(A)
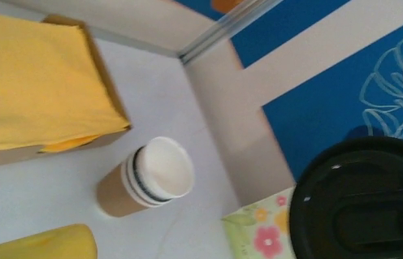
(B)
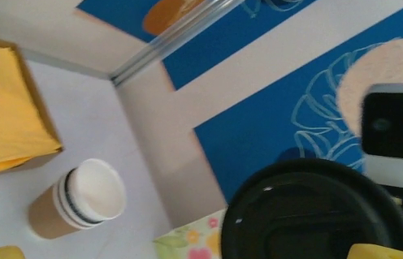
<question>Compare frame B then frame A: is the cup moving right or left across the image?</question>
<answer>right</answer>
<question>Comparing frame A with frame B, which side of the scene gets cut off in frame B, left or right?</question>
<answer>left</answer>
